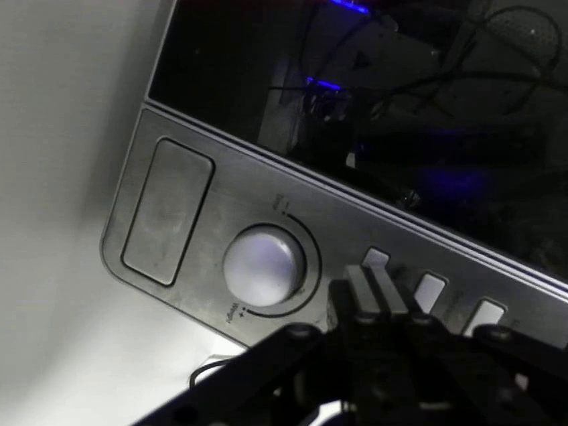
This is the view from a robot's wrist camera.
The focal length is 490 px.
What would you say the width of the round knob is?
Approx. 0.033 m.
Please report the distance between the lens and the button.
Approx. 0.184 m.
